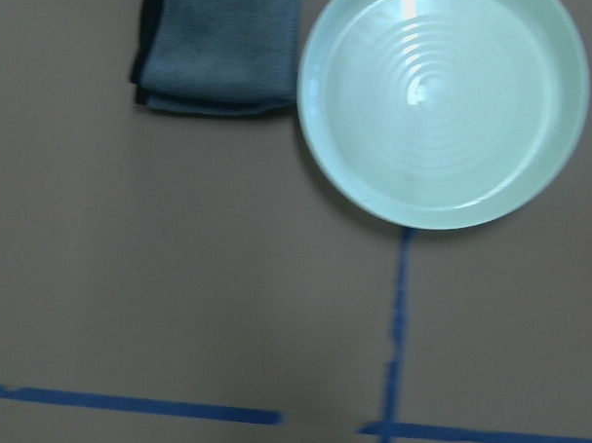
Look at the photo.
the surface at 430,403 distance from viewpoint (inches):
12.1
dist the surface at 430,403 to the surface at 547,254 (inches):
5.1
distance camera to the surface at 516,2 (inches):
12.1
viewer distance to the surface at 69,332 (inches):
12.5
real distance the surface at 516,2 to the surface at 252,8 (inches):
7.1
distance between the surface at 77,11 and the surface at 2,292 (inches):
8.2
